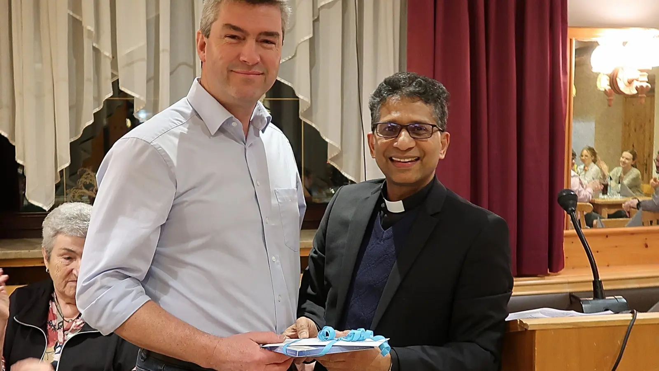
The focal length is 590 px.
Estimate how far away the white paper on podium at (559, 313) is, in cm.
172.6
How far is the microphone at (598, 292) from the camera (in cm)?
165.7
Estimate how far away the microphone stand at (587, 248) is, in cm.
167.6
